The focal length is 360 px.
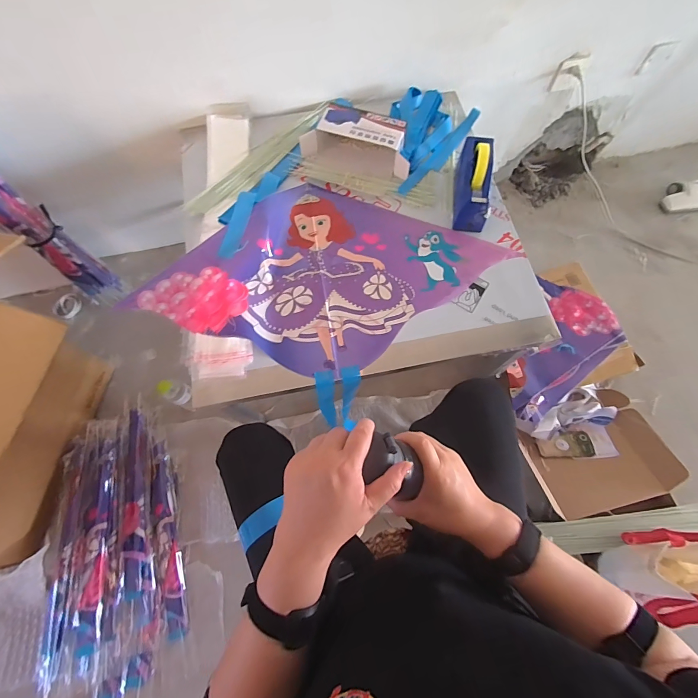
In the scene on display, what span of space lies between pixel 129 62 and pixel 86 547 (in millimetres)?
1382

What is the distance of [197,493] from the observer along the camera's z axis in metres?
1.060

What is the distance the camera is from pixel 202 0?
1042mm

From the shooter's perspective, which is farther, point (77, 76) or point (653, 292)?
point (653, 292)

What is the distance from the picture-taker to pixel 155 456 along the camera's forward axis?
1069 mm

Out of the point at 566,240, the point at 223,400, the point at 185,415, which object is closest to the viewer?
the point at 223,400

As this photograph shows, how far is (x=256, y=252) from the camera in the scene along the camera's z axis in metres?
0.813

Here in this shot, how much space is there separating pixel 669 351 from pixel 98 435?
179.2 cm

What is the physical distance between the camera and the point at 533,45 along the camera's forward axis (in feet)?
3.199

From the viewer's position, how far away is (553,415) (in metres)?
1.076

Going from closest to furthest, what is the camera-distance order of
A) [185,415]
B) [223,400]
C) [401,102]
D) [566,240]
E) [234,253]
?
[223,400] → [234,253] → [401,102] → [185,415] → [566,240]

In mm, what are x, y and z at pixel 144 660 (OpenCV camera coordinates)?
(-523, 795, 914)

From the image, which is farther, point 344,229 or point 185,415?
point 185,415

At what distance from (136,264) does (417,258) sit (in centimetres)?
110.7

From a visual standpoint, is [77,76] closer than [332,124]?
No

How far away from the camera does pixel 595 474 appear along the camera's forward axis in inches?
40.76

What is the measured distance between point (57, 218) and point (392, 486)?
53.24 inches

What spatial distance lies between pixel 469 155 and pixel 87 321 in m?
1.297

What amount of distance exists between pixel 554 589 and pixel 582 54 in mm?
1340

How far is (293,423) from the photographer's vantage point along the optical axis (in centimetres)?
112.6

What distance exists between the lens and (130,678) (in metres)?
0.900

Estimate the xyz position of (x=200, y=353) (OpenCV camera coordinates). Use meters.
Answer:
(-0.309, 0.009, 0.744)

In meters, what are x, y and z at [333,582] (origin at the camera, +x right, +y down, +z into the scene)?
(-0.015, 0.230, 0.352)
